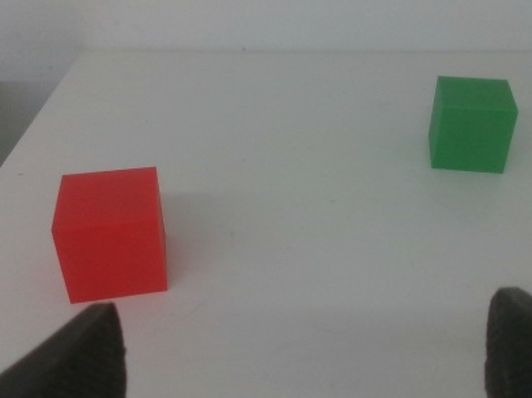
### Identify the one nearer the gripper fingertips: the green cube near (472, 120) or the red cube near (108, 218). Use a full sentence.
Looking at the green cube near (472, 120) and the red cube near (108, 218), the one closer to the robot's fingers is the red cube.

